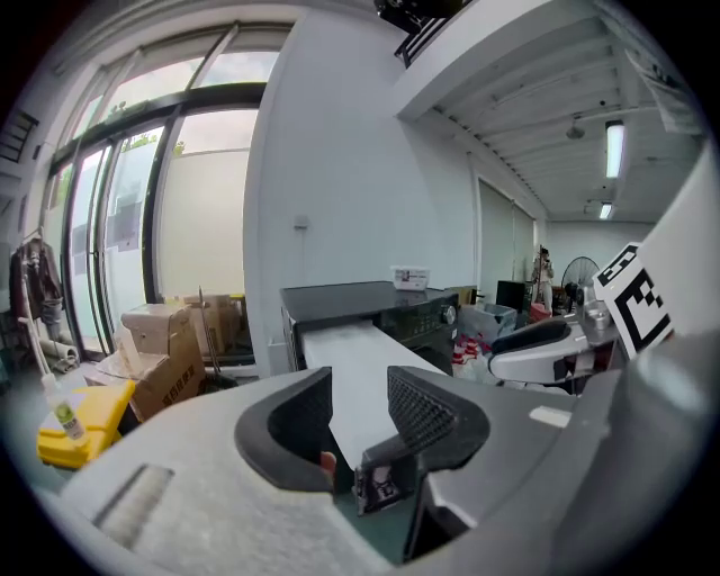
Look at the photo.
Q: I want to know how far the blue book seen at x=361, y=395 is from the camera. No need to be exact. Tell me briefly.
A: I don't see a blue book.
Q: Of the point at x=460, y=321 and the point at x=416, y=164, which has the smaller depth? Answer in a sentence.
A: Of the point at x=460, y=321 and the point at x=416, y=164, the shallower in depth is the point at x=416, y=164.
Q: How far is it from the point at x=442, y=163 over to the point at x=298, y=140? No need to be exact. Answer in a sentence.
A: From the point at x=442, y=163 to the point at x=298, y=140 it is 56 inches.
